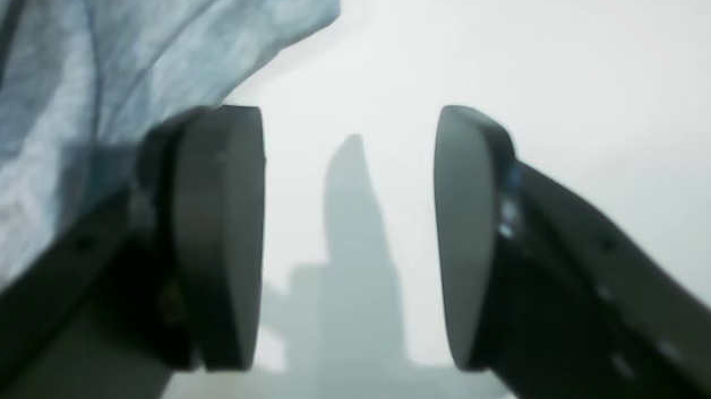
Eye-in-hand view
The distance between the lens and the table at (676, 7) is 17.5 cm.
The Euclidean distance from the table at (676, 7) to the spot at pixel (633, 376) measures 14.9 cm.
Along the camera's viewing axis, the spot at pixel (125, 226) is 8.7 cm out.
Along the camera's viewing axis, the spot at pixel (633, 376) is 6.3 cm out.
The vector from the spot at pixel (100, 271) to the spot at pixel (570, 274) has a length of 5.7 cm.
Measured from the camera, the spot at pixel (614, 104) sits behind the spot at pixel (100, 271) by 10.2 cm.
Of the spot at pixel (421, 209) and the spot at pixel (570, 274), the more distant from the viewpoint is the spot at pixel (421, 209).
